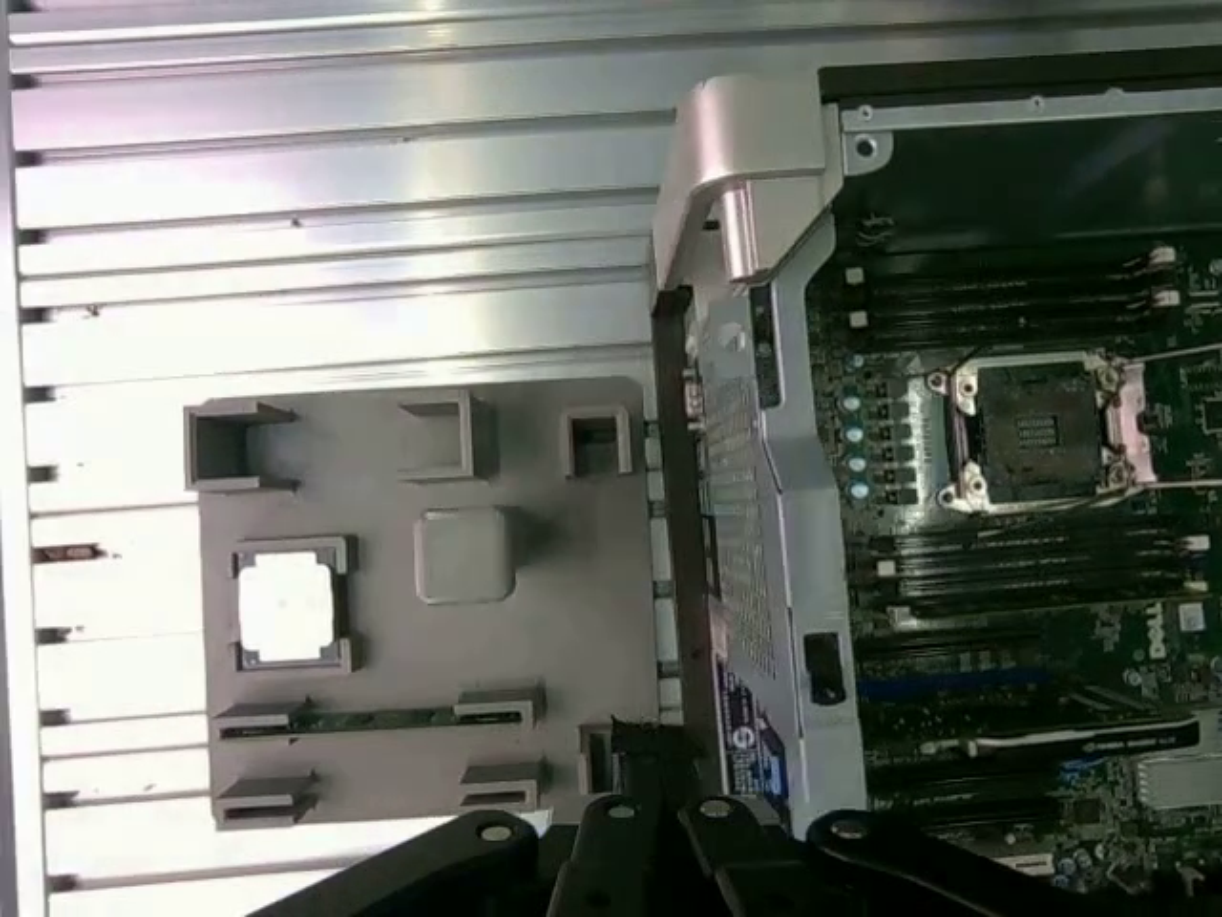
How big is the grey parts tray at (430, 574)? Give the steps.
True span ≈ 21.7 cm
Edge pixels: (204, 615), (652, 585)
Span in the image = √((652 − 204)² + (615 − 585)²) = 449 px
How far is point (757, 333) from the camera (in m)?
0.23
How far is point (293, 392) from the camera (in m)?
0.37
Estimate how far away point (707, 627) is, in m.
0.36
